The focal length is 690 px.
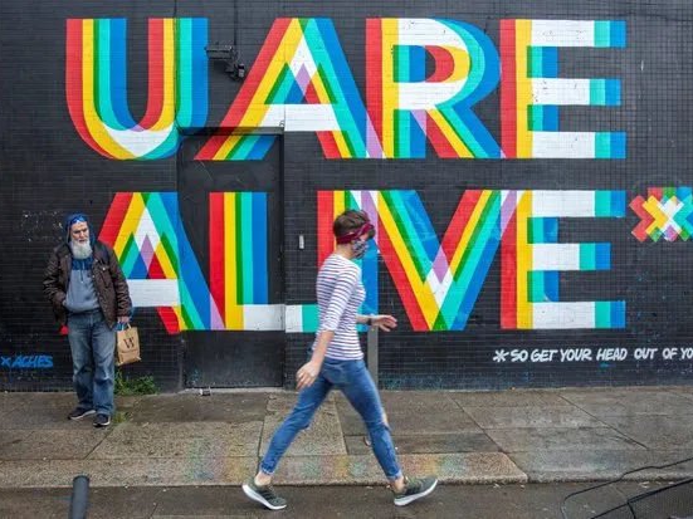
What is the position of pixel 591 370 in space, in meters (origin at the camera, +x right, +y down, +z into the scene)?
(2.87, 1.30, 8.00)

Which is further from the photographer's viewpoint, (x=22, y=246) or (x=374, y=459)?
(x=22, y=246)

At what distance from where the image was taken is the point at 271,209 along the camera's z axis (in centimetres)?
791

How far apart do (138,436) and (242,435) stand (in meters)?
0.92

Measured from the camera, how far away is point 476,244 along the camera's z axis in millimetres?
7863

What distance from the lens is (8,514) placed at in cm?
455

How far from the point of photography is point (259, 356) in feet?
26.1

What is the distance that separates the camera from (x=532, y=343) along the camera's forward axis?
7.95 metres

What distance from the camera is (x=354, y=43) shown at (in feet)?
25.4

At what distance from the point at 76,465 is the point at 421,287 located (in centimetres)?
405

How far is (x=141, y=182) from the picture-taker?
7.72 metres

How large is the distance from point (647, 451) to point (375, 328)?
2.51 meters

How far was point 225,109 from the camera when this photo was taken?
7.70 metres

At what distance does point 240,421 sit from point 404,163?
335 centimetres

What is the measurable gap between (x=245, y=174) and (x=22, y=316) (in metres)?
2.97

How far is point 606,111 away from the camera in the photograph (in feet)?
26.1

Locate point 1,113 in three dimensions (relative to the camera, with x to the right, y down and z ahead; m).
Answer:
(-3.85, -1.63, 7.71)

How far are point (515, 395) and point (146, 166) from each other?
488cm

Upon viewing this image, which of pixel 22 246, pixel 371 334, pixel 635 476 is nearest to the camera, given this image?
pixel 635 476

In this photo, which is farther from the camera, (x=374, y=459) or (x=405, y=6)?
(x=405, y=6)

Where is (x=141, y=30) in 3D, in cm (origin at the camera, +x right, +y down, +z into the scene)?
(-229, -255, 767)

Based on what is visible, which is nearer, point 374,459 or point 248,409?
point 374,459

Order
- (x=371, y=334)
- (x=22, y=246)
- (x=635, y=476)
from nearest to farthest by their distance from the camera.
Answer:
(x=635, y=476) → (x=371, y=334) → (x=22, y=246)
